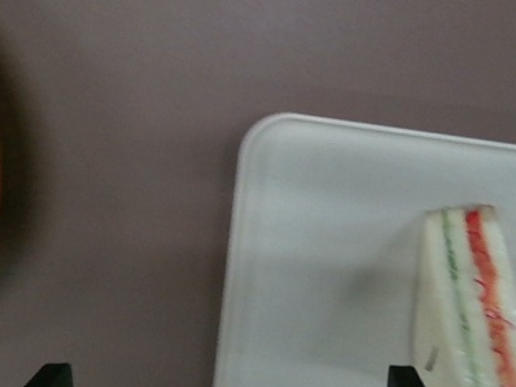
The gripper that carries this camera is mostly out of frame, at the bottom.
### What's the distance from the claw tips to the sandwich? Reply in plain English.
The sandwich lies roughly 22 centimetres from the fingertips.

### What's the distance from the claw tips to the tray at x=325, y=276? Reply in plain English.
The tray lies roughly 24 centimetres from the fingertips.

